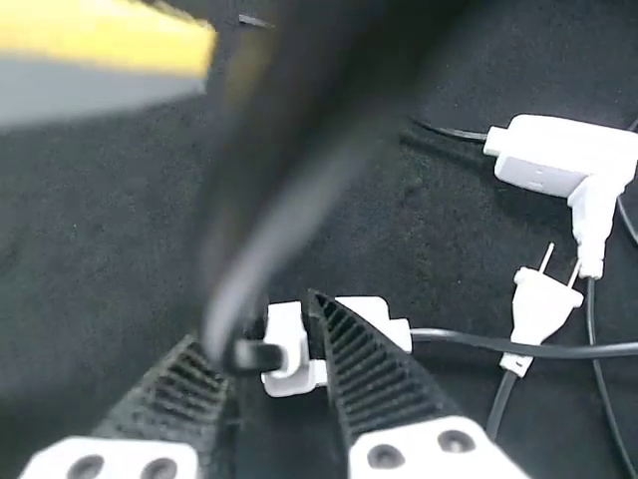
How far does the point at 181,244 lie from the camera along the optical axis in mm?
201

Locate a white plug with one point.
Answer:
(291, 362)

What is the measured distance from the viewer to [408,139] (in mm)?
216

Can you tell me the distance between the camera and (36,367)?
184 millimetres

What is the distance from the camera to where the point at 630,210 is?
19.9 centimetres

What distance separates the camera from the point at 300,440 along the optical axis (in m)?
0.172

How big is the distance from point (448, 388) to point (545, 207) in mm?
91

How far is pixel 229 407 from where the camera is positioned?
0.093 meters

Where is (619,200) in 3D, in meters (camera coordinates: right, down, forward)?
(0.134, -0.014, 0.199)

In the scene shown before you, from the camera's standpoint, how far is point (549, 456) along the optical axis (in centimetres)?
16.6

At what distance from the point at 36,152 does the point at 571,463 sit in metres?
0.267

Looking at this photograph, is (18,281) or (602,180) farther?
(18,281)

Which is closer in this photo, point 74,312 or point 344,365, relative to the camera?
point 344,365

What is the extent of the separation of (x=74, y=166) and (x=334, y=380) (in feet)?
0.601

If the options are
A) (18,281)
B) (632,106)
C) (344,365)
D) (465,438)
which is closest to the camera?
(465,438)

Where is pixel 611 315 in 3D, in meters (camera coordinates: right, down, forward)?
(0.120, 0.033, 0.183)

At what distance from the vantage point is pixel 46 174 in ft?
0.714

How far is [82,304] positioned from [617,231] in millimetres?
231
